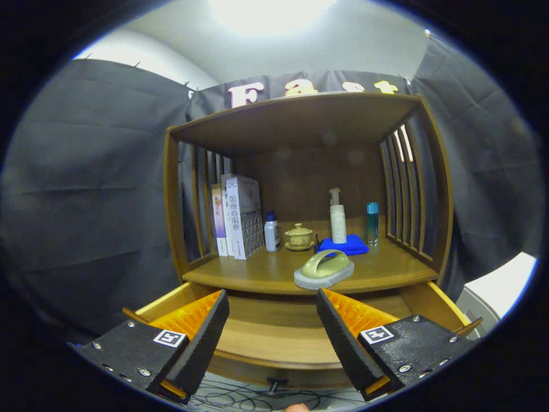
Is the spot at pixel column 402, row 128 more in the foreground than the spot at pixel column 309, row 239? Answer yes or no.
yes
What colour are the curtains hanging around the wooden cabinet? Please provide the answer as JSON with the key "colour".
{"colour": "dark grey"}
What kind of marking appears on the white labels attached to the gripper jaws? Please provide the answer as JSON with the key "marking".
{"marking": "black and white square fiducial-style pattern"}
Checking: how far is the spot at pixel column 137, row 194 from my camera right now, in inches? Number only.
30.4
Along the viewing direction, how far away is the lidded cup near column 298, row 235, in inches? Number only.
20.4
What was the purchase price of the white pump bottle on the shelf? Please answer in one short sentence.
The price of the pump bottle cannot be determined from the photo.
